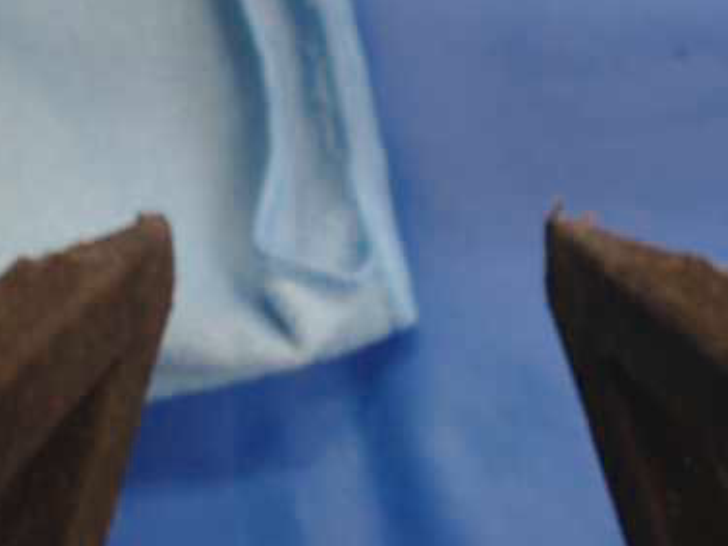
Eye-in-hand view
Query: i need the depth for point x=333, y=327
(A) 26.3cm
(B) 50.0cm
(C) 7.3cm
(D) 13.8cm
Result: (A)
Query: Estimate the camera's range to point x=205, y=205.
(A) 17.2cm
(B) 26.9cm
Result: (B)
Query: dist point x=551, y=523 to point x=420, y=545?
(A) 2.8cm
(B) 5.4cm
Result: (A)
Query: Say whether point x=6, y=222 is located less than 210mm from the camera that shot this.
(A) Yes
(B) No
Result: (B)
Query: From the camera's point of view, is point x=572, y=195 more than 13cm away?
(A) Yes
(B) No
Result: (A)
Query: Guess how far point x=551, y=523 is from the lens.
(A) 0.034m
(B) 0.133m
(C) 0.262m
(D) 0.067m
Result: (C)
